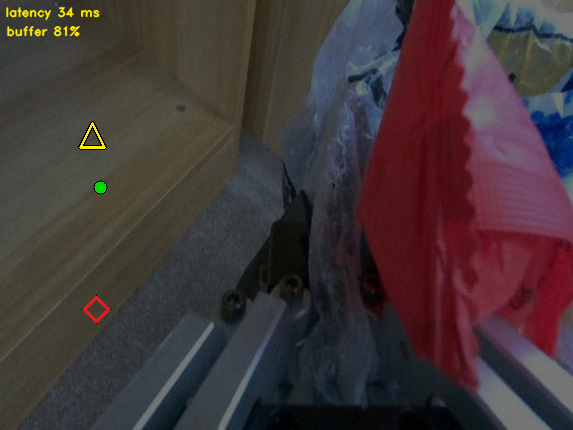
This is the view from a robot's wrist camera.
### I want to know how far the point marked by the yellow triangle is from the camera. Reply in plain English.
Roughly 0.345 meters.

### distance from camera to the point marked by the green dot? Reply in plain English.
Somewhere near 0.316 meters.

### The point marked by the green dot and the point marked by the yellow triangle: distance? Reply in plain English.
Straight line: 0.064 meters.

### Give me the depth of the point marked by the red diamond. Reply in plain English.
It's 0.306 meters away.

